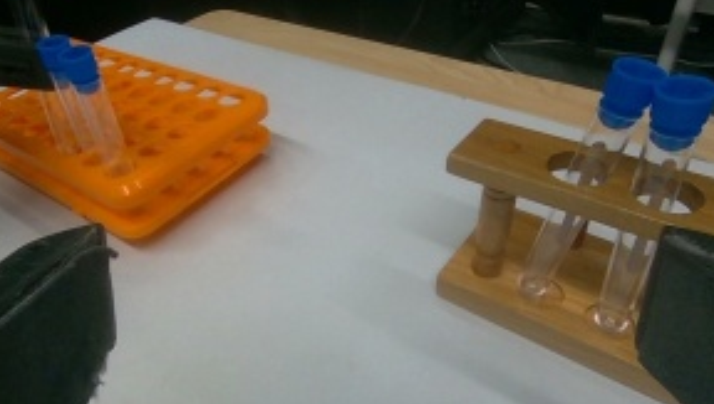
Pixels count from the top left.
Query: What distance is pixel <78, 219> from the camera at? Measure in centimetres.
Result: 33.3 centimetres.
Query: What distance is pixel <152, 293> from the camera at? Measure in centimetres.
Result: 28.2 centimetres.
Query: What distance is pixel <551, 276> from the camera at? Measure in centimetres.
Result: 24.1 centimetres.
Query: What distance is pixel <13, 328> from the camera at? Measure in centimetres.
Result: 5.9 centimetres.
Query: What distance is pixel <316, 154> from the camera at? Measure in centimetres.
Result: 37.7 centimetres.
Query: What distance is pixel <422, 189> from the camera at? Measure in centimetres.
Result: 34.0 centimetres.
